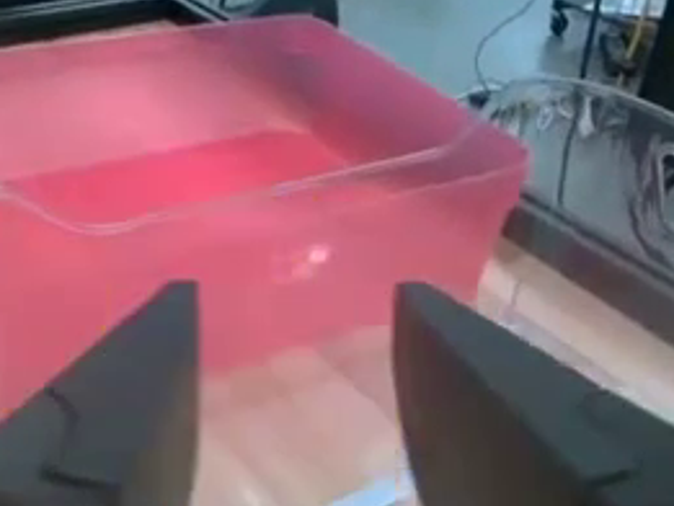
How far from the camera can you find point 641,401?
13.30 inches

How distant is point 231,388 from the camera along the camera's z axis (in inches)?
12.27

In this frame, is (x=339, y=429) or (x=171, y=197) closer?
(x=339, y=429)

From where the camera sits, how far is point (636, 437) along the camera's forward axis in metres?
0.071

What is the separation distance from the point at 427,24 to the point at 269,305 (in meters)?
2.962

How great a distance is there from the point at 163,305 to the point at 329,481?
0.203 metres

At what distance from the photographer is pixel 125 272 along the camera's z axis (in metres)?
0.262

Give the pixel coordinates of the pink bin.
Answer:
(176, 197)

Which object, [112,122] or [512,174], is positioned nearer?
[512,174]

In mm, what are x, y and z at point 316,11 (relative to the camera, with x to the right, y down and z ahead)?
(-16, -172, 588)

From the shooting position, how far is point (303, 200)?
0.286 metres

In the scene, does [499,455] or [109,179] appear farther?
[109,179]

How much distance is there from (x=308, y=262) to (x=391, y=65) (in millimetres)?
149

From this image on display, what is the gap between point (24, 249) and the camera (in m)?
0.235

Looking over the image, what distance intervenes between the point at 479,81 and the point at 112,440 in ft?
9.097

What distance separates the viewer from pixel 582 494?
0.066 m

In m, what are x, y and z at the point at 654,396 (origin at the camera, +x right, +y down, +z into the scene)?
(0.118, 0.053, 0.342)

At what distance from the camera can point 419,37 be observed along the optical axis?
3014mm
